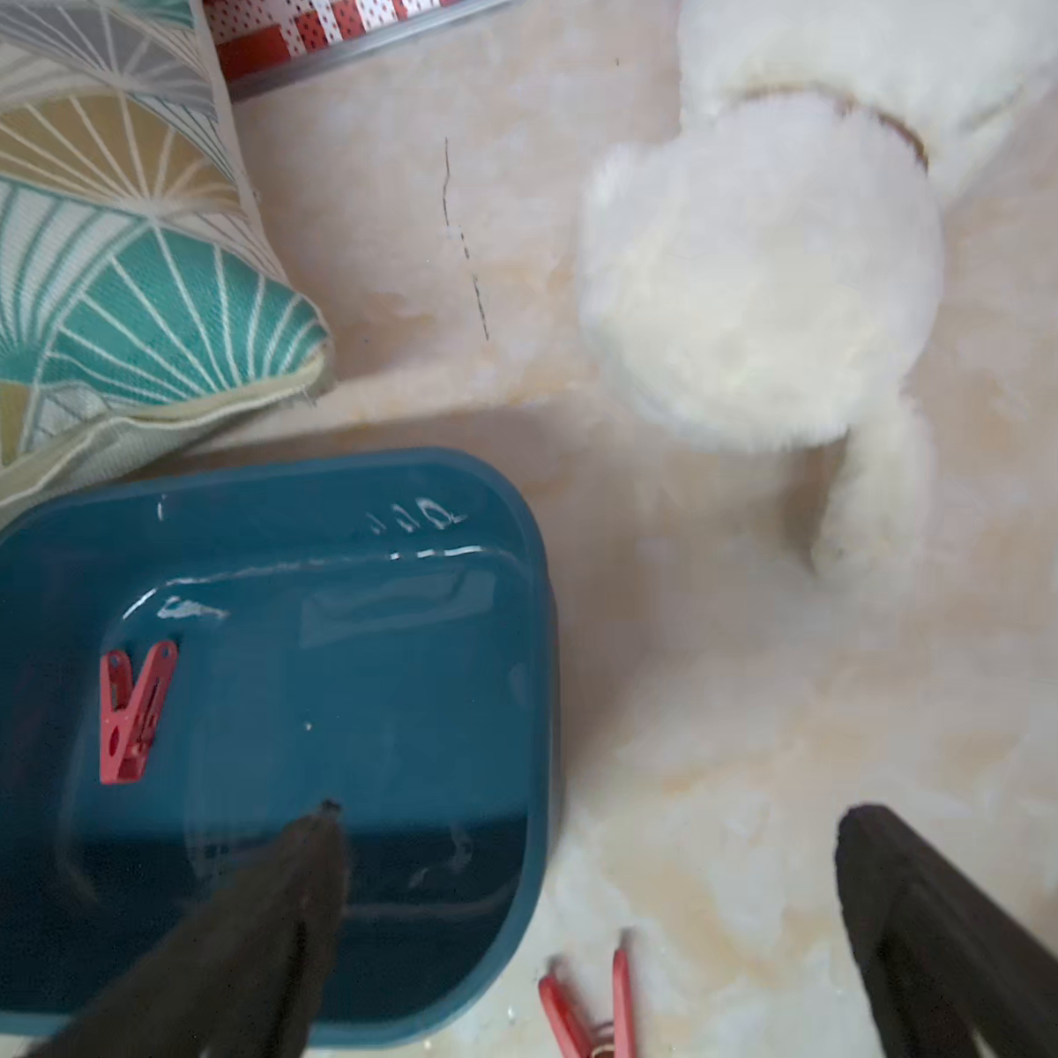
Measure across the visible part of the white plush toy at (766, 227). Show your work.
True size ≈ 12.2 cm
Endpoints: (595, 175), (942, 282)
Size in pixels = √((942 - 595)² + (282 - 175)²) = 363 px
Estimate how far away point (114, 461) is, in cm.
24.5
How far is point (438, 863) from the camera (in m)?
0.226
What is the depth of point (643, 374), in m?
0.191
